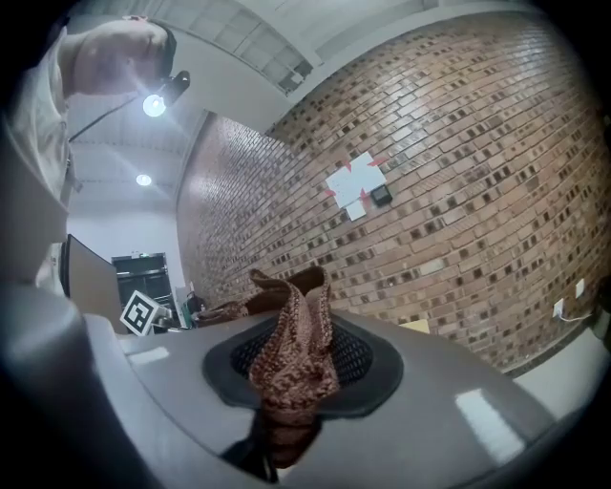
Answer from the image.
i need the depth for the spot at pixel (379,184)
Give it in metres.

0.688 metres

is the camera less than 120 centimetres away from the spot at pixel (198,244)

no

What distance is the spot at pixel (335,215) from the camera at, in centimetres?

85.2 centimetres

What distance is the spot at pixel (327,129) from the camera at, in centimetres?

83.3 centimetres

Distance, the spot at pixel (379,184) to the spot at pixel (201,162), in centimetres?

348.0 centimetres

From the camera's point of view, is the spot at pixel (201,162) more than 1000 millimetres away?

yes

